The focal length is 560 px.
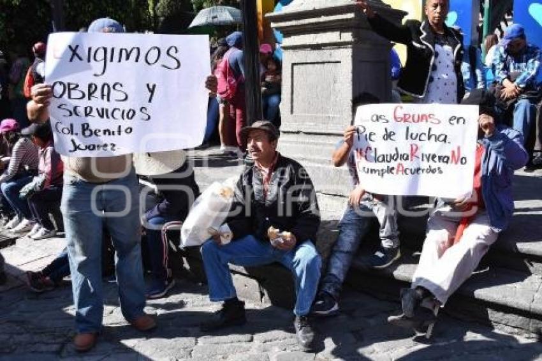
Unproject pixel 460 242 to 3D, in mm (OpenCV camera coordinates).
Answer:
(1280, 415, 3762)

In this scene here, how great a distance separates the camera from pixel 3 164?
7.14 meters

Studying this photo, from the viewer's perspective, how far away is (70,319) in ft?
13.6

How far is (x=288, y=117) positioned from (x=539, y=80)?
3249 mm

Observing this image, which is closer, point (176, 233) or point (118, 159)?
point (118, 159)

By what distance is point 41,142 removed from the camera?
5.95 metres

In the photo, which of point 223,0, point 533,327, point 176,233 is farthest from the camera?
point 223,0

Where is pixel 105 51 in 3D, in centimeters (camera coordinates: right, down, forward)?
(-102, -79, 342)

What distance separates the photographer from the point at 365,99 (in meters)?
4.24

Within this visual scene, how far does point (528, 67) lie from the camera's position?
645cm

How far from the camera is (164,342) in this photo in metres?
3.76

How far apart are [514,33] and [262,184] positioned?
4107 mm

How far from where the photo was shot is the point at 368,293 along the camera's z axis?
4.28 metres

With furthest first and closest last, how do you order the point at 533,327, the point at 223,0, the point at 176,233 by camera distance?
the point at 223,0 > the point at 176,233 > the point at 533,327

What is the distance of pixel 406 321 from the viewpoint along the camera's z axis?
352 centimetres

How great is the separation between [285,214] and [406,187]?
0.84 metres

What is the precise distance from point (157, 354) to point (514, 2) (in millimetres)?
7144

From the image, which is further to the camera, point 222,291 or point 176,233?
point 176,233

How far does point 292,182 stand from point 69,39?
5.55ft

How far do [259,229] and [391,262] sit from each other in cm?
103

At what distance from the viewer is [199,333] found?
3.89 meters

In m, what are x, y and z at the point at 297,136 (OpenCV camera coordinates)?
(0.26, -0.43, 5.46)
